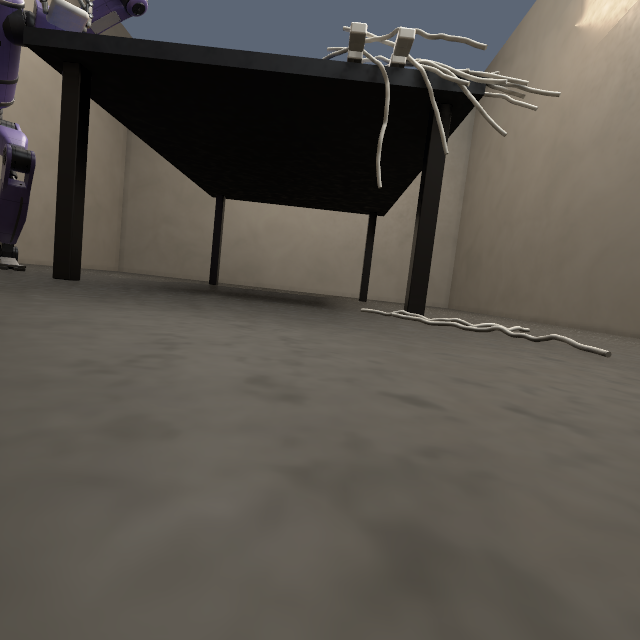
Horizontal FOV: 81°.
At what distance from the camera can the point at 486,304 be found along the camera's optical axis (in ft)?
10.96

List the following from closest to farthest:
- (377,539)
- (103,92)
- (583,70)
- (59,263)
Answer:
(377,539) → (59,263) → (103,92) → (583,70)

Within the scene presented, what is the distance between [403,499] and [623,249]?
7.609ft

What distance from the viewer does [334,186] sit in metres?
2.29

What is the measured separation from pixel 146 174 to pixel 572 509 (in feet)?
16.25

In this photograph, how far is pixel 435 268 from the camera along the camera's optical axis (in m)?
4.33

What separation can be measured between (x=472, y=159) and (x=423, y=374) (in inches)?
175.70

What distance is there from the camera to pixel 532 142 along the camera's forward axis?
2.86m

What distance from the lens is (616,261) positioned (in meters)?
1.89

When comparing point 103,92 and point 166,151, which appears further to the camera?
point 166,151

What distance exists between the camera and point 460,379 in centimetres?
34.1

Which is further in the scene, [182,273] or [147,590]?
[182,273]

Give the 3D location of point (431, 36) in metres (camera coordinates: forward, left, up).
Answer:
(0.993, -0.298, 0.758)

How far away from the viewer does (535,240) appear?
2.66 meters

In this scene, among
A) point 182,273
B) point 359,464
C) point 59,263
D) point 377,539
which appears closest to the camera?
point 377,539

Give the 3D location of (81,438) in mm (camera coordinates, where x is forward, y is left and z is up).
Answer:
(146, 93, -46)

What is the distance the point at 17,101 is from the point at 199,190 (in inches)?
68.72

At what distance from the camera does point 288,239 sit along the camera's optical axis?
4.32 m

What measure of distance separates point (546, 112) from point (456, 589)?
3455 millimetres

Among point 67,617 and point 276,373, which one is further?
point 276,373

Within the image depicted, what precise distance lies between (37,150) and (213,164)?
1964 mm

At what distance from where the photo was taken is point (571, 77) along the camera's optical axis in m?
2.45

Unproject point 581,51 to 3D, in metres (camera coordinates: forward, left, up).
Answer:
(2.375, -1.671, 1.716)
